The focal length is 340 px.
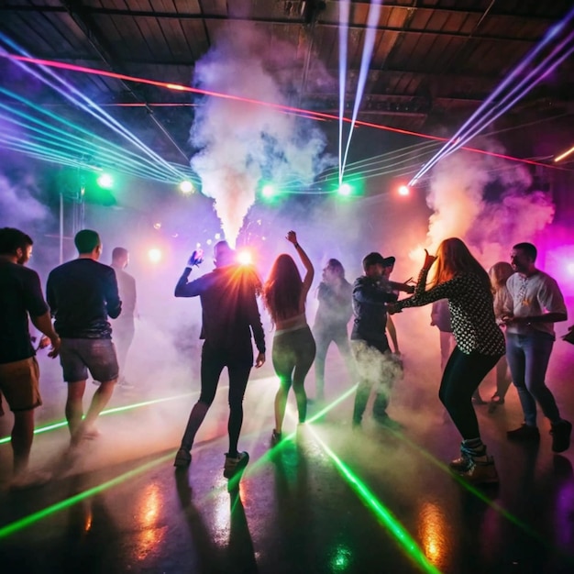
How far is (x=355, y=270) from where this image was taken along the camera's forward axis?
1340 centimetres

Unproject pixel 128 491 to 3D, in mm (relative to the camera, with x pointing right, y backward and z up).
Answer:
(-1281, -2770, -1659)

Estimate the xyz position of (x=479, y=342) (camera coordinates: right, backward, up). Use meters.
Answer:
(1.66, -2.96, -0.48)

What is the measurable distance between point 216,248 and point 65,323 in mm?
1680

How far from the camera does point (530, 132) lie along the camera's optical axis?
25.1 ft

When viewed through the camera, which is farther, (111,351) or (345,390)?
(345,390)

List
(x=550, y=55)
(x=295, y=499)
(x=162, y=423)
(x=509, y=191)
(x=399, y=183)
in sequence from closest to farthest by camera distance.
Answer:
(x=295, y=499)
(x=162, y=423)
(x=550, y=55)
(x=509, y=191)
(x=399, y=183)

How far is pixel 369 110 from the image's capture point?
22.4 ft

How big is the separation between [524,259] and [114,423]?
5322 millimetres

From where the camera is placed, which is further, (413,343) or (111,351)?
(413,343)

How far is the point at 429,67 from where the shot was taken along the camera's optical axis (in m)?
5.80

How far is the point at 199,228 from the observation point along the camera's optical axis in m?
14.4

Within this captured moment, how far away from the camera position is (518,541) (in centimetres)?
223

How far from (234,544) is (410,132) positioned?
8.02 metres

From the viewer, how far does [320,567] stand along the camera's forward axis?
6.54ft

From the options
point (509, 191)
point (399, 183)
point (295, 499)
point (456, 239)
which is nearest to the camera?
point (295, 499)

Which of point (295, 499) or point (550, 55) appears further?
point (550, 55)

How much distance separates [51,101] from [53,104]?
82 mm

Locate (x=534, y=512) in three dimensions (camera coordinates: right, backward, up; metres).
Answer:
(1.84, -2.54, -1.67)

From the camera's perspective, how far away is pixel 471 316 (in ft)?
9.91

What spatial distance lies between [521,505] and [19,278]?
445 centimetres

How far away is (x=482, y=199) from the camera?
30.1ft

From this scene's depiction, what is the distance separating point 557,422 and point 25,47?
8837 mm
